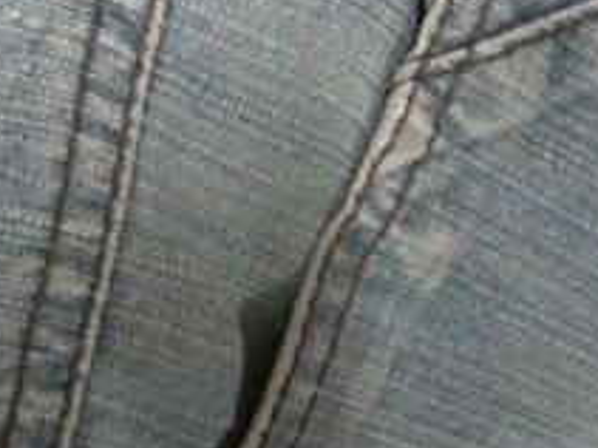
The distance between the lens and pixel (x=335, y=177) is 12.9 centimetres.
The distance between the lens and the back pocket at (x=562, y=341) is 16.4 centimetres.
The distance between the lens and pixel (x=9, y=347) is 10.4 centimetres.
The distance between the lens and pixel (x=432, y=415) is 15.0 centimetres.
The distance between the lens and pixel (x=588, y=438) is 17.6 centimetres.
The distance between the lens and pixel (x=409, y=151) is 13.6 centimetres.
